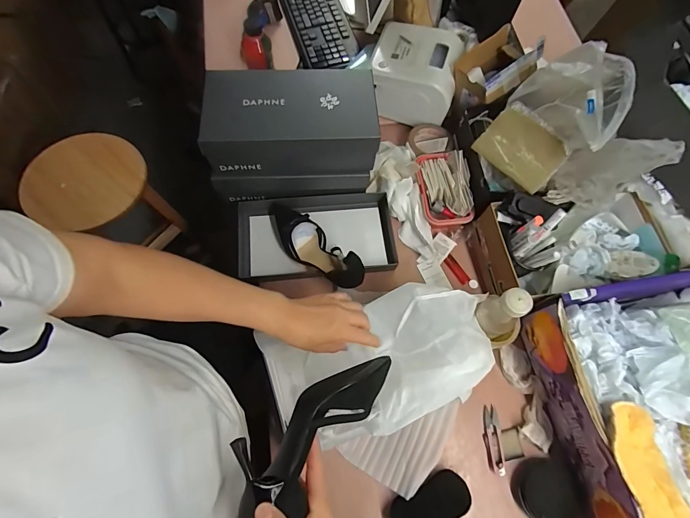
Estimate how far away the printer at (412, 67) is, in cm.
79.9
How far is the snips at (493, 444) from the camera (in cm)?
60.1
